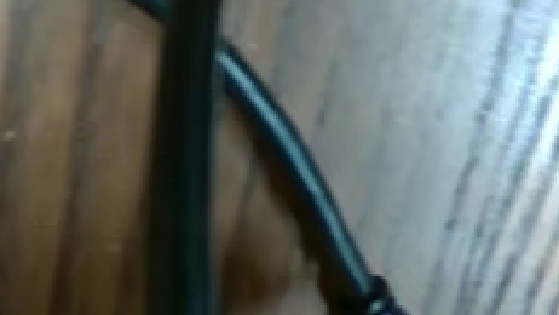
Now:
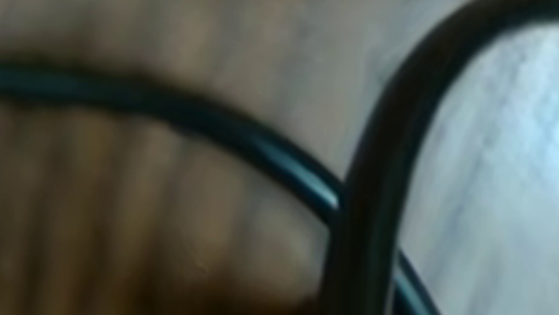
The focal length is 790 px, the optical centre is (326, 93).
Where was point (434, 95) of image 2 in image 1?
out of view
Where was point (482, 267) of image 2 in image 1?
[319, 64]
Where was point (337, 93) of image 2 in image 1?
out of view
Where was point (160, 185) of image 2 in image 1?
[8, 9]
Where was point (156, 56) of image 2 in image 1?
out of view
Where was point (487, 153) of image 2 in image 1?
out of view
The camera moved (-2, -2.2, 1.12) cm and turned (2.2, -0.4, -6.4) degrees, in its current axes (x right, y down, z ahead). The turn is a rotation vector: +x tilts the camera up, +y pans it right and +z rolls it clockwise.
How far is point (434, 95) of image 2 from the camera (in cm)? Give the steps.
Same point in image 1: out of view, so can't triangulate
Depth by eye ≈ 9.2 cm
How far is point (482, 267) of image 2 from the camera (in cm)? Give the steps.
Same point in image 1: (319, 64)
Lens distortion: small
Without the rotation = (319, 64) rotated by (-2.2, 0.4, 6.4) degrees = (326, 94)
Disparity in y = 94 - 267 = -173 px
Pixels from centre = 94 - 93 = 1 px
Depth = (focal length * move down - pixels from centre * move ahead) / disparity = (790 * (-2.2) - 1 * 1.12) / (-173) = (-1738 - 1.12) / (-173) = -1739.12 / (-173) = 10.1 cm
